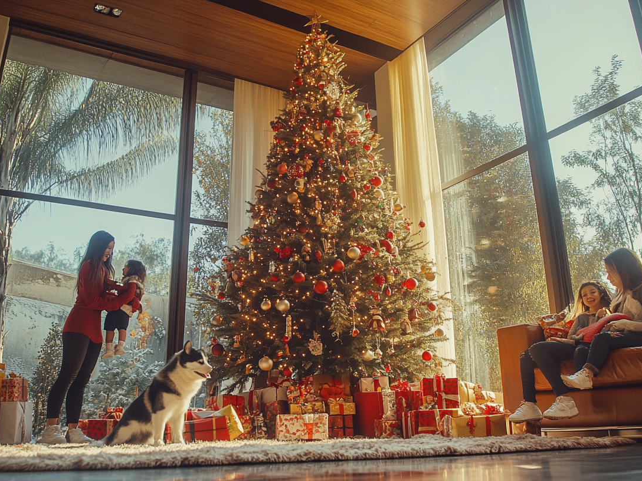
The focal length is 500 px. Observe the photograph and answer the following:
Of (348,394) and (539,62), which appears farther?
(539,62)

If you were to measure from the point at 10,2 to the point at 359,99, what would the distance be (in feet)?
12.4

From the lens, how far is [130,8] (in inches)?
188

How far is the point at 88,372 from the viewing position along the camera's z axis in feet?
8.69

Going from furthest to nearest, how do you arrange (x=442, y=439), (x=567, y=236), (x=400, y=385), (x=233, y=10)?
1. (x=233, y=10)
2. (x=567, y=236)
3. (x=400, y=385)
4. (x=442, y=439)

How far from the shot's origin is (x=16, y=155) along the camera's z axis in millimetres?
4581

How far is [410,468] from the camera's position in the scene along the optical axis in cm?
133

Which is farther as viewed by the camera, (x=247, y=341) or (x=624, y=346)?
(x=247, y=341)

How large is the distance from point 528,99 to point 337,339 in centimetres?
268

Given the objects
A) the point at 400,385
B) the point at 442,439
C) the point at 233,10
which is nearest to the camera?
the point at 442,439

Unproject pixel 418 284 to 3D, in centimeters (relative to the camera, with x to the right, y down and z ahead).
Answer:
(74, 34, 387)

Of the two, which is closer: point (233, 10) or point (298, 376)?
point (298, 376)

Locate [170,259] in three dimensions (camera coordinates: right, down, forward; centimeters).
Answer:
(-156, 20, 507)

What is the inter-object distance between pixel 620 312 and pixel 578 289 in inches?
20.2

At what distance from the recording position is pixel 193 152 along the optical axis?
545cm

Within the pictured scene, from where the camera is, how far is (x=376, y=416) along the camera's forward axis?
3242 mm

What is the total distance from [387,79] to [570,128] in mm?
2251

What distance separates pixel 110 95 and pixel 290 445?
4.48m

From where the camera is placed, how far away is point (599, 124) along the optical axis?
12.7 feet

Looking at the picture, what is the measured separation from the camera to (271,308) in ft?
12.0

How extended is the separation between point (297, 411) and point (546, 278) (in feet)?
7.54

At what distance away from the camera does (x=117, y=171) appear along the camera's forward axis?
5.04 meters

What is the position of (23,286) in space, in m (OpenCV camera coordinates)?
(-2.65, 0.41, 4.33)
